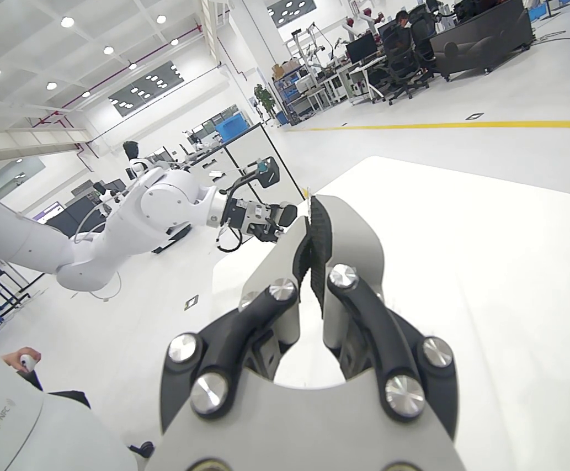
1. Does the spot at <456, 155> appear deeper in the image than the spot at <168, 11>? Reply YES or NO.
NO
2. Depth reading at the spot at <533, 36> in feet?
9.4 ft
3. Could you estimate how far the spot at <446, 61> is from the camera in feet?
11.2 ft
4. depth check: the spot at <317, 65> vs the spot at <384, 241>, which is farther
the spot at <317, 65>
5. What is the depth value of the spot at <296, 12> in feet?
20.1 ft
